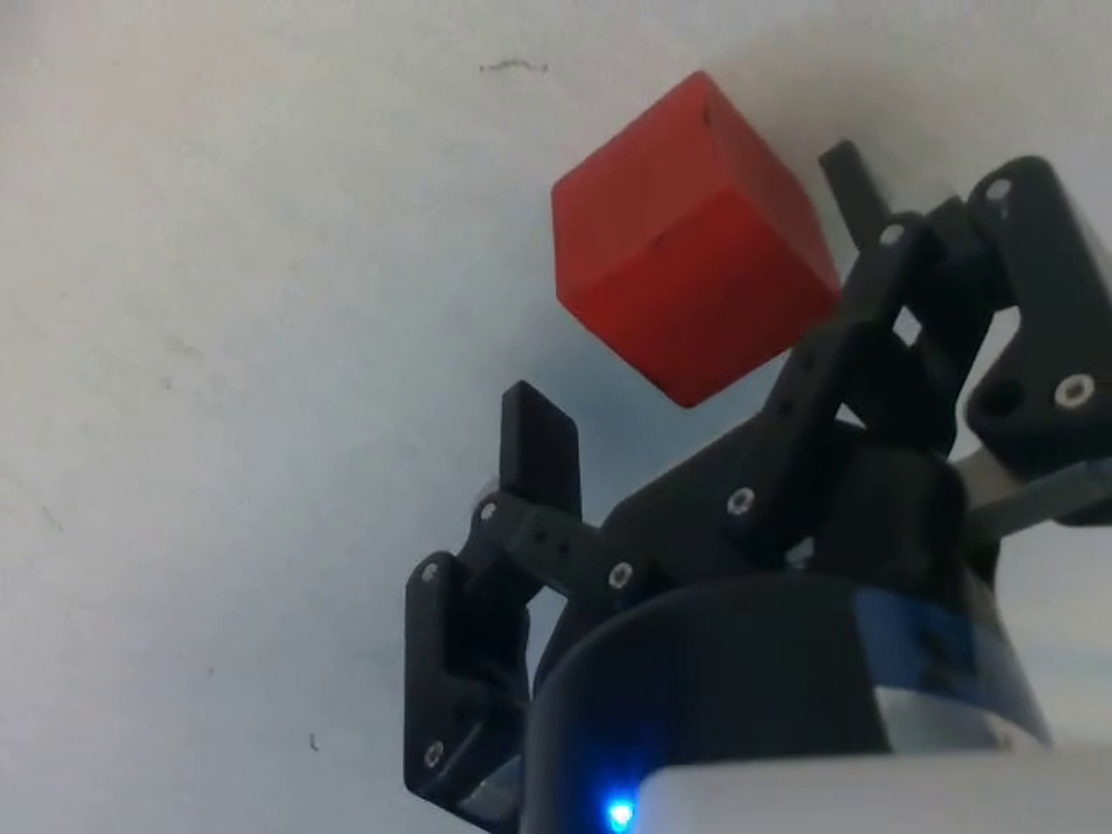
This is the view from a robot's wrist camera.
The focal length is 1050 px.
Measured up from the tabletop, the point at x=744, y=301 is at 5 cm.
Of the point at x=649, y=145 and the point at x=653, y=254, the point at x=653, y=254 is higher.
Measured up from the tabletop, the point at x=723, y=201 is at 5 cm.
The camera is 24 cm above the tabletop.
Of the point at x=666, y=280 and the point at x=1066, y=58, the point at x=666, y=280 is higher.
